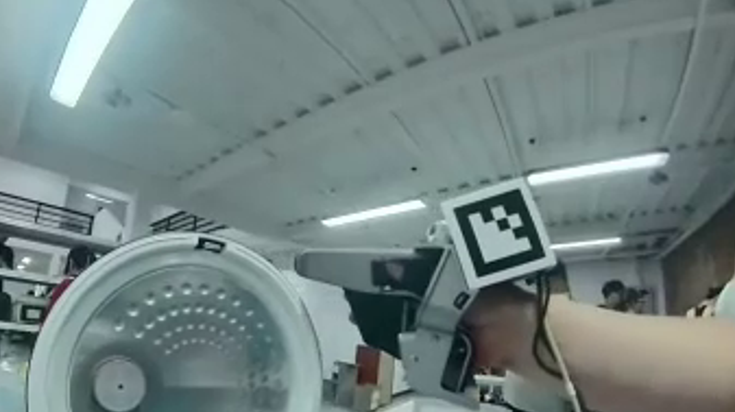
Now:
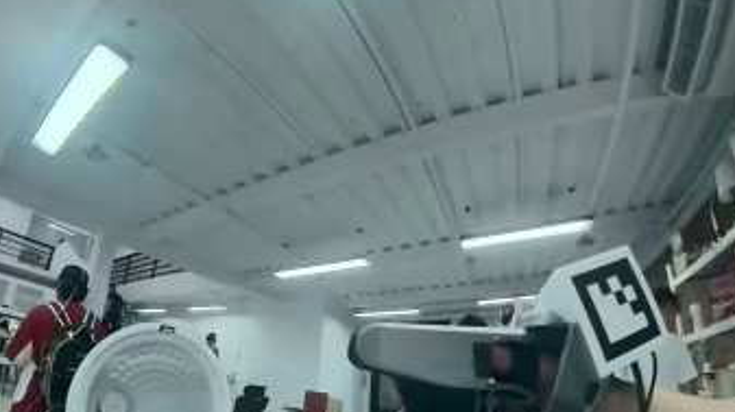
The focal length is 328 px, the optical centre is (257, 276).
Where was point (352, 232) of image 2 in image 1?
[405, 171]
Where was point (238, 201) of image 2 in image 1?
[279, 142]
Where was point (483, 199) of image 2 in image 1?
[549, 129]
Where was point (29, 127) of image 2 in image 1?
[44, 80]
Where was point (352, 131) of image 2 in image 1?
[404, 50]
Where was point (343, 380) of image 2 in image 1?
hidden
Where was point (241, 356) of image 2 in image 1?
hidden
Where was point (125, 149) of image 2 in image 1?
[150, 91]
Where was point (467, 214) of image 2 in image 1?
[532, 147]
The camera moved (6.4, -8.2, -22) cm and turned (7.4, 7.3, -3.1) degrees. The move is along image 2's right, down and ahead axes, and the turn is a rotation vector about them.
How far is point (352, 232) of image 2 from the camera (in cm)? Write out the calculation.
Same point in image 1: (405, 171)
Lens distortion: too large to triangulate
Depth by eye ≈ 372.3 cm
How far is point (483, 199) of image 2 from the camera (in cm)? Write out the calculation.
Same point in image 1: (549, 129)
Lens distortion: too large to triangulate
Depth by eye ≈ 275.0 cm
